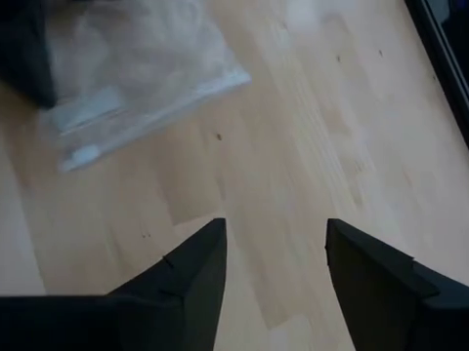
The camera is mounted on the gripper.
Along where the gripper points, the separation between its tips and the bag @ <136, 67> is 17.0 cm.
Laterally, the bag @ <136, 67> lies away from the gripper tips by 10.0 cm to the left.
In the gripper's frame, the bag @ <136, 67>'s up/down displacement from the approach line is 4.9 cm up.
